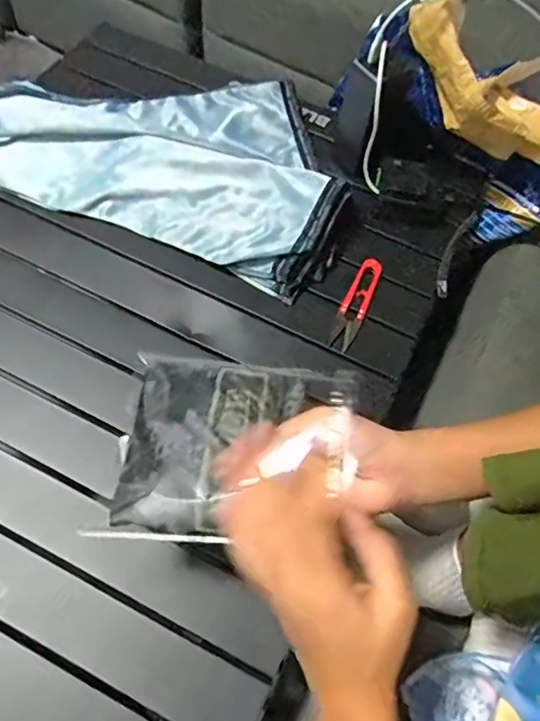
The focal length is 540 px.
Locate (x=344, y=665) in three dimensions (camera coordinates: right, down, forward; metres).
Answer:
(0.038, 0.154, 0.272)

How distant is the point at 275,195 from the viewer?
608mm

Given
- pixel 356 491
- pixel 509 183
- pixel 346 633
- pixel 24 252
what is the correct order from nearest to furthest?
pixel 346 633 → pixel 356 491 → pixel 24 252 → pixel 509 183

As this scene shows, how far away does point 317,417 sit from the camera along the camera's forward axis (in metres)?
0.352

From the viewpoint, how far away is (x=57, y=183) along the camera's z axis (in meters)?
0.620

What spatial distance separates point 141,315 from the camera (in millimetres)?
569

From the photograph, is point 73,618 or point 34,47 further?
point 34,47

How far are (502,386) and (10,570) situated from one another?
21.06 inches

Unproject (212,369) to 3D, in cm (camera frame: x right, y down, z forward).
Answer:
(-4.3, 0.7, 39.6)

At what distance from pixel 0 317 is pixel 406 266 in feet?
1.450

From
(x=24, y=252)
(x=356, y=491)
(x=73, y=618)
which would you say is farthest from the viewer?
(x=24, y=252)

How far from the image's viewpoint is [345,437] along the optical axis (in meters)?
0.344

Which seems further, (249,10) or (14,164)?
(249,10)

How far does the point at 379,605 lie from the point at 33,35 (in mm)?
1582

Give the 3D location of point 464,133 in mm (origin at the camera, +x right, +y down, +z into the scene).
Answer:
(224, -261, 621)

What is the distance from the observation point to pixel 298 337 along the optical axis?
22.15 inches

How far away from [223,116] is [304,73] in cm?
47.2

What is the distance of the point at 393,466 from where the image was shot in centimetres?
34.8

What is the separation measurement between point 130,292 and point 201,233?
100mm

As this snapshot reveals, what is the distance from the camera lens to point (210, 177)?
24.22 inches

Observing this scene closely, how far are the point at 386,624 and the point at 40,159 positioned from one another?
2.009 ft

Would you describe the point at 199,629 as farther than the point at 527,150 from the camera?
No

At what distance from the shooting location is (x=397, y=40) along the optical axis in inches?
24.84
